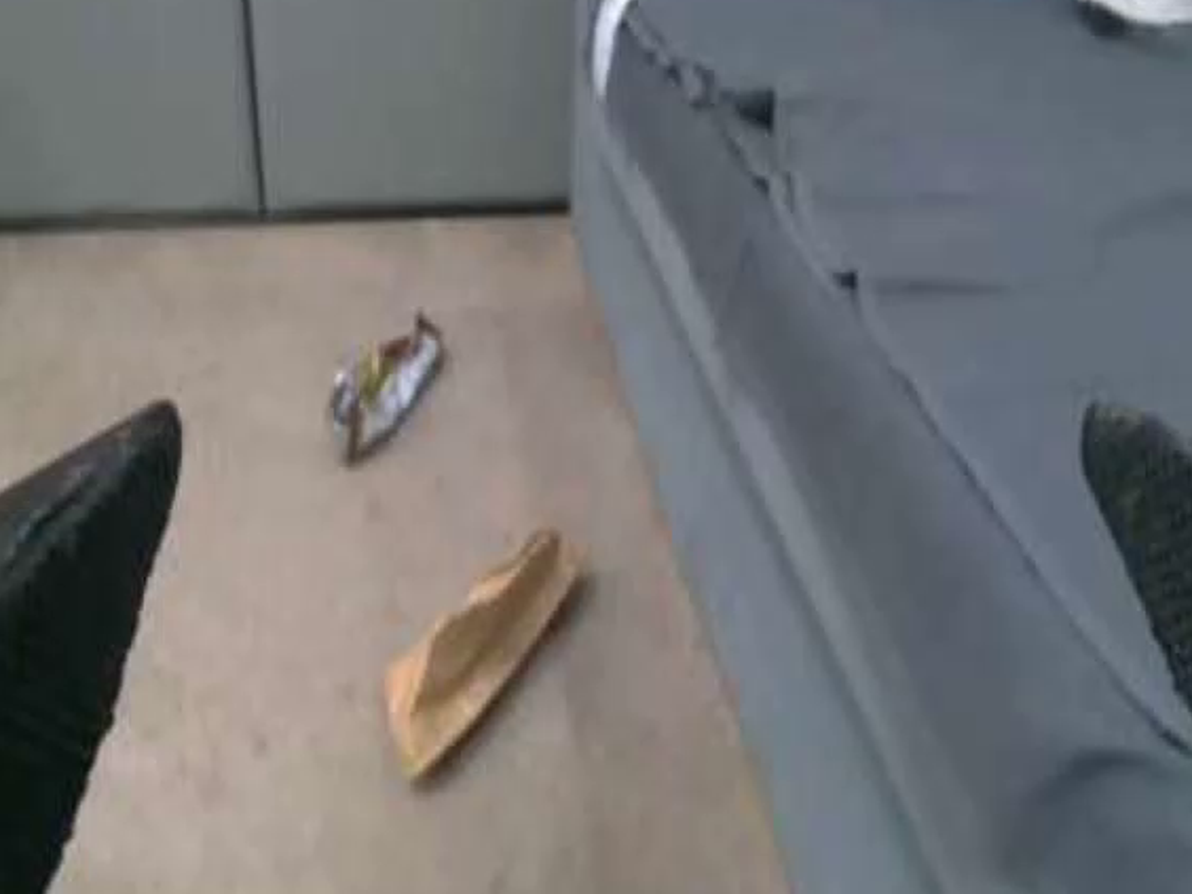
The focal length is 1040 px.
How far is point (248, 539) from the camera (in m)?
0.887
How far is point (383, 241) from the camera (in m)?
1.317
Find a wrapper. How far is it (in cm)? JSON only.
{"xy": [383, 387], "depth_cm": 103.5}
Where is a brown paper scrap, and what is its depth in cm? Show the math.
Pixel: (480, 656)
Edge pixels: (392, 738), (576, 554)
Size in the image = √((576 - 392)² + (738 - 554)²) = 260 px
Actual size ≈ 20.3 cm
Distance from the camera = focal length · actual size / size in the image = 1040 · 20.3 / 260 = 81.2 cm
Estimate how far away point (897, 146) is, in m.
0.647
